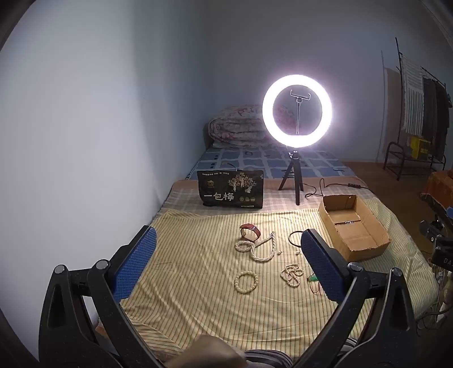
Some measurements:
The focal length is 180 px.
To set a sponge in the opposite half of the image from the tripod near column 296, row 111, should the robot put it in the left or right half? left
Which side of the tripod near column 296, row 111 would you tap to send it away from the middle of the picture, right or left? left
